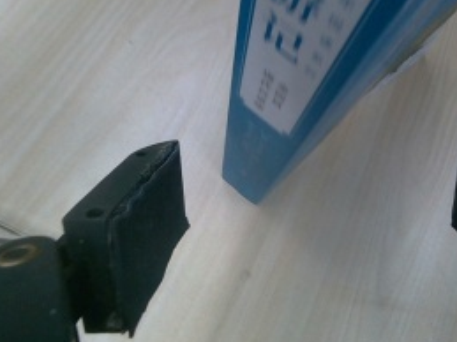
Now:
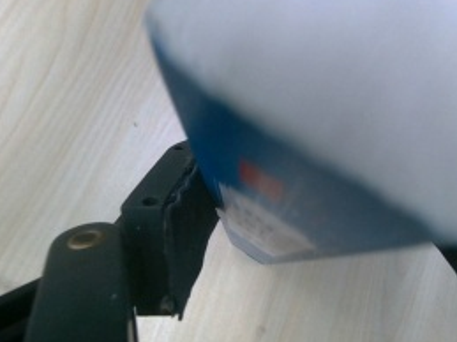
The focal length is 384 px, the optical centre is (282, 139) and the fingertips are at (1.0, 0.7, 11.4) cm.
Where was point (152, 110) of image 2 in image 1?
[151, 29]
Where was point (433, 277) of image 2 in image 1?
[435, 241]
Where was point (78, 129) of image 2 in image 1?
[67, 37]
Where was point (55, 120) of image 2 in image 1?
[42, 25]
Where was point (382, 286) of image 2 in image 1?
[381, 243]
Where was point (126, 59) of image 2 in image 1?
out of view
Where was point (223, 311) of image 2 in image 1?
[206, 248]
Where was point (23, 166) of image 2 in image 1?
out of view
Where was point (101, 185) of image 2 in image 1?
[85, 100]
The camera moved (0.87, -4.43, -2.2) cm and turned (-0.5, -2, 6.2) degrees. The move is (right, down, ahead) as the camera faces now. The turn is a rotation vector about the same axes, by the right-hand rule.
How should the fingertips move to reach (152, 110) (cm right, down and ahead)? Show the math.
In image 1: (151, 29)
Lens distortion: small
Without the rotation = (151, 29) rotated by (0.5, 2, -6.2) degrees = (154, 41)
Disparity in y = 41 - 110 = -69 px
Pixels from centre = 41 - 139 = -98 px
Depth = (focal length * move down - pixels from centre * move ahead) / disparity = (384 * (-4.43) - (-98) * (-2.2)) / (-69) = (-1701.12 - 215.6) / (-69) = -1916.72 / (-69) = 27.8 cm
Right of the camera = (x - centre x) * depth / focal length = (152 - 282) * 27.8 / 384 = -9.4 cm
Down from the camera = (y - centre y) * depth / focal length = (110 - 139) * 27.8 / 384 = -2.1 cm
Offset = (right, down, depth) - fingertips = (-9.4, -2.1, 27.8) - (1.0, 0.7, 11.4) = (-10.4, -2.8, 16.4) cm
Between the fingers? no
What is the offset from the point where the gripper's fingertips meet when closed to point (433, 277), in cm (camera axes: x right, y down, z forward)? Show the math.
In image 1: (435, 241)
Lens distortion: small
Without the rotation = (435, 241) rotated by (0.5, 2, -6.2) degrees = (461, 221)
Disparity in y = 221 - 277 = -56 px
Pixels from centre = 221 - 139 = 82 px
Depth = (focal length * move down - pixels from centre * move ahead) / disparity = (384 * (-4.43) - 82 * (-2.2)) / (-56) = (-1701.12 - (-180.4)) / (-56) = -1520.72 / (-56) = 27.2 cm
Right of the camera = (x - centre x) * depth / focal length = (433 - 282) * 27.2 / 384 = 10.7 cm
Down from the camera = (y - centre y) * depth / focal length = (277 - 139) * 27.2 / 384 = 9.8 cm
Offset = (right, down, depth) - fingertips = (10.7, 9.8, 27.2) - (1.0, 0.7, 11.4) = (9.7, 9.1, 15.8) cm
Between the fingers? no
